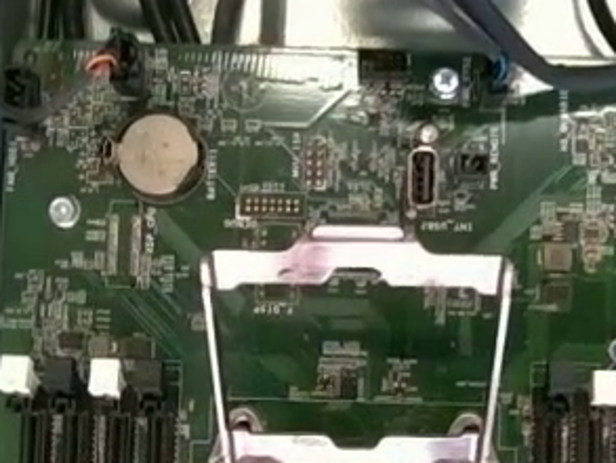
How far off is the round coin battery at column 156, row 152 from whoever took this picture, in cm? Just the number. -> 20.9
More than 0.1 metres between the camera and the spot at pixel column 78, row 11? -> yes
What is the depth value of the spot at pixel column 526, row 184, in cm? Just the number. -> 20.9
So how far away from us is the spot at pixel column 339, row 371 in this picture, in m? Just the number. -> 0.205
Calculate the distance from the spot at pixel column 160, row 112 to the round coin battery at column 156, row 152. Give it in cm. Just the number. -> 1.1
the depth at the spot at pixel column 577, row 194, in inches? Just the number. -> 8.2
